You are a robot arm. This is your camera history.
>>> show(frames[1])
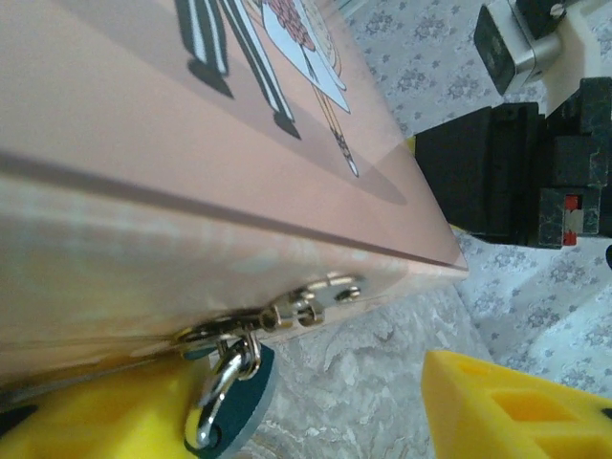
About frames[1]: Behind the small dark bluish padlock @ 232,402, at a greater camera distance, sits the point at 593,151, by 0.058 meters.
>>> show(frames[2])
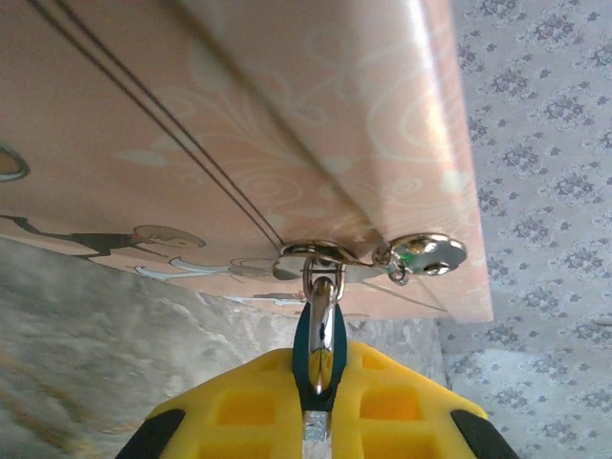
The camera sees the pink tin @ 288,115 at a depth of 0.038 meters.
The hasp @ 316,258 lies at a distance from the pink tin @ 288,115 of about 0.041 meters.
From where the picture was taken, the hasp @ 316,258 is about 0.075 meters away.
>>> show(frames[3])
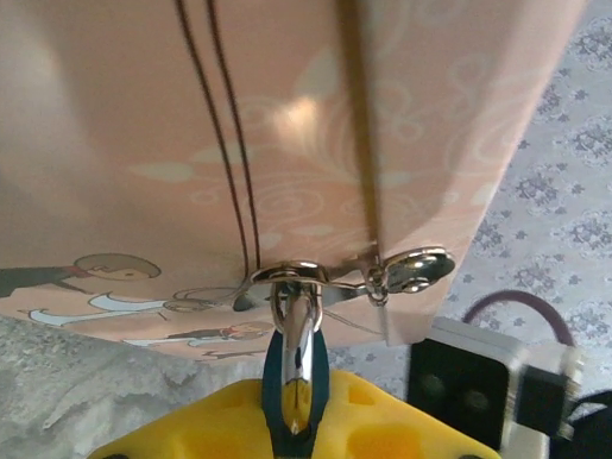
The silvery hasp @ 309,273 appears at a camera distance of 0.082 meters.
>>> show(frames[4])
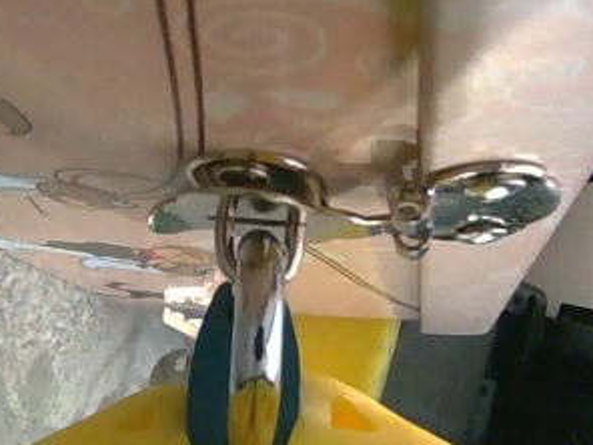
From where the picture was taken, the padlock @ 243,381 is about 0.081 meters away.
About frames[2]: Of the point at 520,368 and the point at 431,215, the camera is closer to the point at 431,215.
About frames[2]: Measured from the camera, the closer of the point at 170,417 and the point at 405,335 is the point at 170,417.
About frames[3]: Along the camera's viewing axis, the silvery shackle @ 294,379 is 0.074 meters out.
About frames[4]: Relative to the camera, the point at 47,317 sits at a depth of 0.153 meters.
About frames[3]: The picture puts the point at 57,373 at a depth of 0.147 meters.
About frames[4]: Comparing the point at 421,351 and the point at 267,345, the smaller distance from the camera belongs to the point at 267,345.
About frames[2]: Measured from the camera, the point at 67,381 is 0.081 meters away.
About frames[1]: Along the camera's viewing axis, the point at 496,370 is 0.076 meters out.
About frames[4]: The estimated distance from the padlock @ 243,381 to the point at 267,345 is 0.004 meters.
